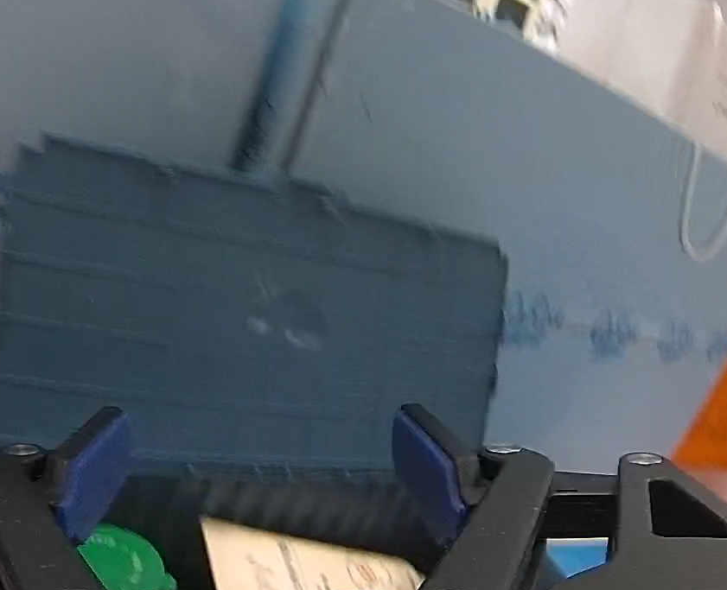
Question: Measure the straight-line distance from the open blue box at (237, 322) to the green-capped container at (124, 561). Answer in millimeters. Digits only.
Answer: 87

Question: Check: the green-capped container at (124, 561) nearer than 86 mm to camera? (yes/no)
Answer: no

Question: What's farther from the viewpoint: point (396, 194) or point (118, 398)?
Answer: point (396, 194)

